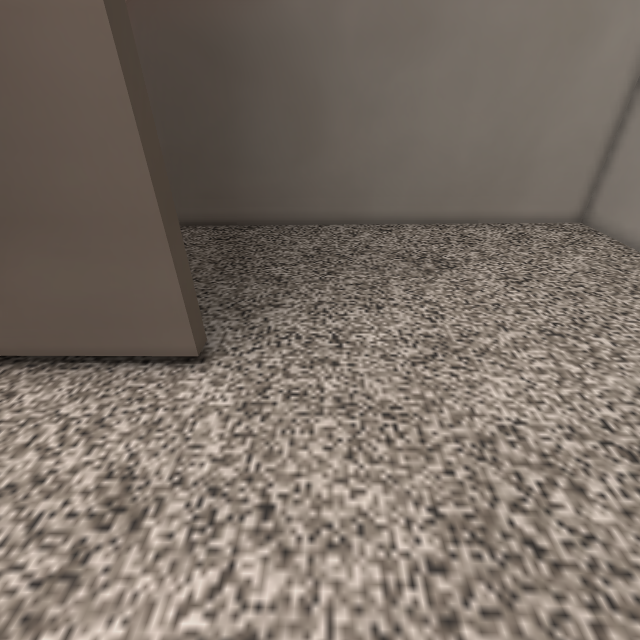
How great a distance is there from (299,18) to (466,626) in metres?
1.07

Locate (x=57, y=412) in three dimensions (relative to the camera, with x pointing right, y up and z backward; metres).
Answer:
(-0.326, -0.115, -0.424)

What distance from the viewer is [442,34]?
792 mm

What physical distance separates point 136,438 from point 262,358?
187mm

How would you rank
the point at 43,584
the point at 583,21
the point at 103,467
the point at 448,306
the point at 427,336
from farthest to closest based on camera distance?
the point at 583,21
the point at 448,306
the point at 427,336
the point at 103,467
the point at 43,584

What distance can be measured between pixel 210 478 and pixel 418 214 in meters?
0.92

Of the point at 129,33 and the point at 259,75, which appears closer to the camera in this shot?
the point at 129,33

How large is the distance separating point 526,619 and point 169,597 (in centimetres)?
26.7

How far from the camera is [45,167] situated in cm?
35.1

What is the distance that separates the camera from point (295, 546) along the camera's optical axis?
0.29 meters

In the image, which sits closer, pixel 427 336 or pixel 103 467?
pixel 103 467

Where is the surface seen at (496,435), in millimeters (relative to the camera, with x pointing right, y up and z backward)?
(199, -130, -385)

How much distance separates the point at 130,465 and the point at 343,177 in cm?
86.5

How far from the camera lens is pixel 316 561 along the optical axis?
0.927 ft

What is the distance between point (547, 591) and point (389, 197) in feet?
3.03

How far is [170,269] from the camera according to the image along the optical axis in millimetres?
409

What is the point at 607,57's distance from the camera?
80.7cm

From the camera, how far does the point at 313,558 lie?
28.5 centimetres

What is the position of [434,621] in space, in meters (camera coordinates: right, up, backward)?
(0.083, -0.220, -0.249)

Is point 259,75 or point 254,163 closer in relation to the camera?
point 259,75

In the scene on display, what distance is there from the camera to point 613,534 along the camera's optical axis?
0.30 meters

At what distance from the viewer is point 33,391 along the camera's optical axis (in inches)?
17.95

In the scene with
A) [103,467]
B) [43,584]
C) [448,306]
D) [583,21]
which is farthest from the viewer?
[583,21]
